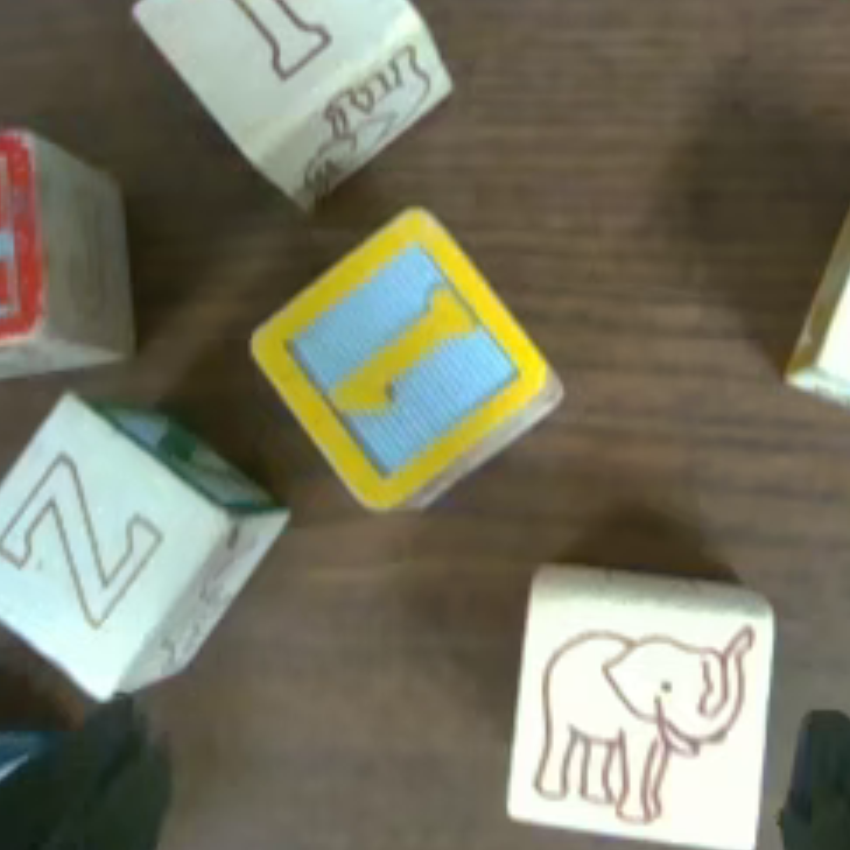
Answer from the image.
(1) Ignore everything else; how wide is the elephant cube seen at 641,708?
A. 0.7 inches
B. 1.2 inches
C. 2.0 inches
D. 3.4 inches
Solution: B
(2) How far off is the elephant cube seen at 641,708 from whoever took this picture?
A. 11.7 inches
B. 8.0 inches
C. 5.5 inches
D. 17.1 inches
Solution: C
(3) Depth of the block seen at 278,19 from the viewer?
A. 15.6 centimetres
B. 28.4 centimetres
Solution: A
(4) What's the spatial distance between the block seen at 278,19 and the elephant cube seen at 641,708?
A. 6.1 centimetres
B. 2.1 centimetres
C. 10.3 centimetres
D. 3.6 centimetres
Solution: C
